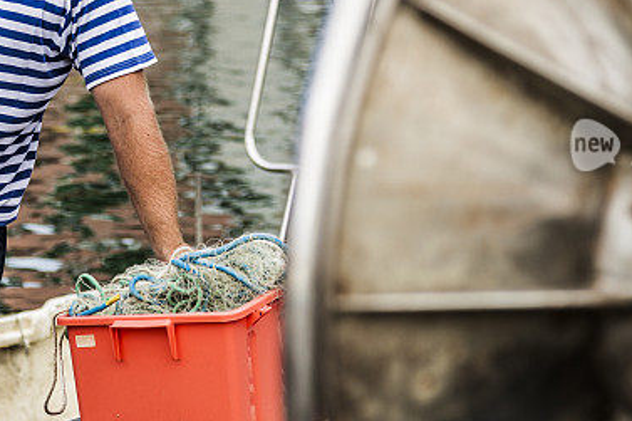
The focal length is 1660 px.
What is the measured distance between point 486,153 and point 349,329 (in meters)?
0.30

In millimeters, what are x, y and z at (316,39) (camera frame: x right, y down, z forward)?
(0, -1515, 14715)

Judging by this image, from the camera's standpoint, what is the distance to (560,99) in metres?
2.10

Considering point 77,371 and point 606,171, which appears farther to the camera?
point 77,371

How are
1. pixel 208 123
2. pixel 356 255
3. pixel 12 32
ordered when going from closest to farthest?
pixel 356 255 → pixel 12 32 → pixel 208 123

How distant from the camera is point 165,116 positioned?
39.5 ft

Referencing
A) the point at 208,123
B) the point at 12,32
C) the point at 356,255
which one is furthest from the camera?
the point at 208,123

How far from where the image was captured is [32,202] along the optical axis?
10143 millimetres

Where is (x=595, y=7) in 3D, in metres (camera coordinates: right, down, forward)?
(0.37, -0.26, 2.17)

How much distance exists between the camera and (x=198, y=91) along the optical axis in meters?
12.8

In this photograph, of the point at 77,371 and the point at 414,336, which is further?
the point at 77,371

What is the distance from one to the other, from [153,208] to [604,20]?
5.92 ft

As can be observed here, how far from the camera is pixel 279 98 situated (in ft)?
42.0

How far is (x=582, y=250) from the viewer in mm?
2054

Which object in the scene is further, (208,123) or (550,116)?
(208,123)

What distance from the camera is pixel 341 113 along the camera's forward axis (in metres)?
1.86

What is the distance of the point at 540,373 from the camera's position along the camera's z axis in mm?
2049

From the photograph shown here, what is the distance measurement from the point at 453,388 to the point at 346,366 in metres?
0.16

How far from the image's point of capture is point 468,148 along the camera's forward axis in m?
2.03

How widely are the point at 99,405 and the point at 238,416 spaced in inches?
13.5

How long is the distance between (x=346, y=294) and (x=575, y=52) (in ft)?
1.54

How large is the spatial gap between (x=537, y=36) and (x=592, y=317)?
0.36 meters

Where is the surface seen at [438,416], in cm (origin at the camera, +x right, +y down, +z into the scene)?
(15, 24, 199)
